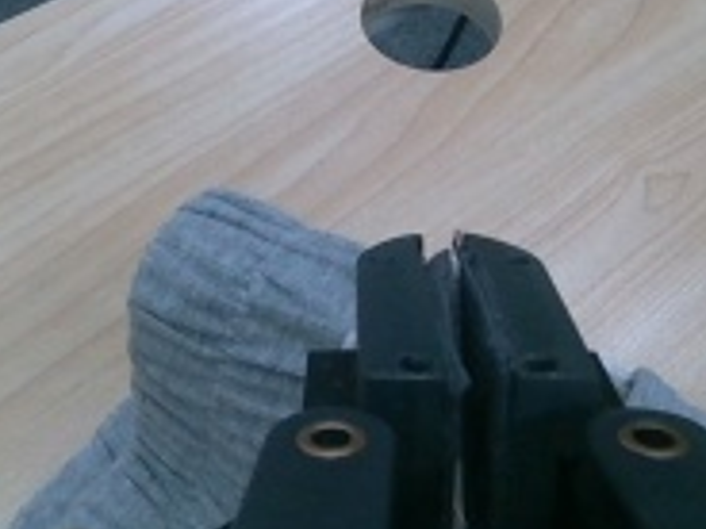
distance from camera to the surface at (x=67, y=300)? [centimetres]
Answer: 23.4 centimetres
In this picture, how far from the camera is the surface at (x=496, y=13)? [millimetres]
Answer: 295 millimetres
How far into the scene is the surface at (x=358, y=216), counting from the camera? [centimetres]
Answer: 25.0 centimetres
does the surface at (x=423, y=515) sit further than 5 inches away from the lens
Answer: No
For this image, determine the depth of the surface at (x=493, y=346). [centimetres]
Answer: 8.8 centimetres
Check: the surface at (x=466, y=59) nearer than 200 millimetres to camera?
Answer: No
